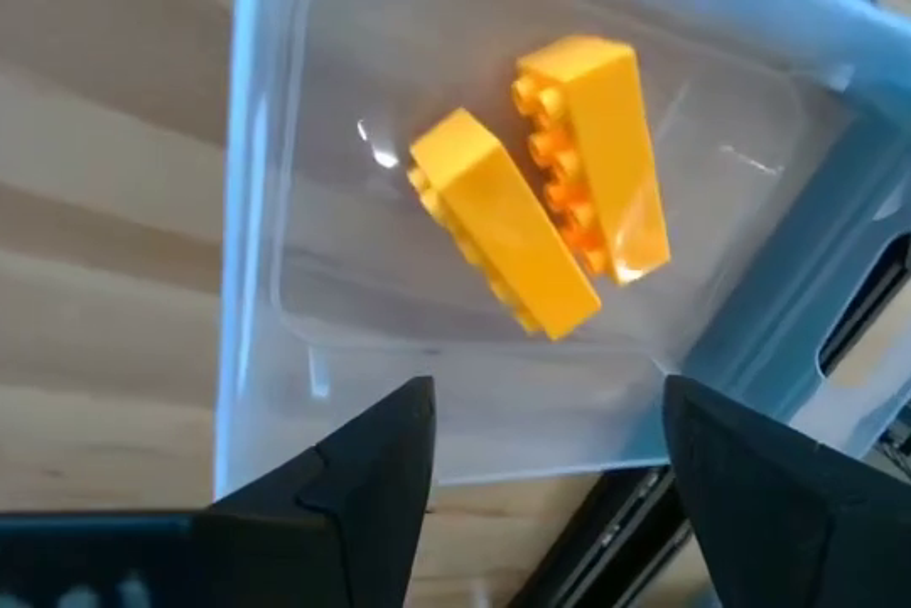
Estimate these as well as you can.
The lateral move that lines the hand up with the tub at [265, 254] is 8 centimeters left.
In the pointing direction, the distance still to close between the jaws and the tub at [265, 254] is 6 centimeters.
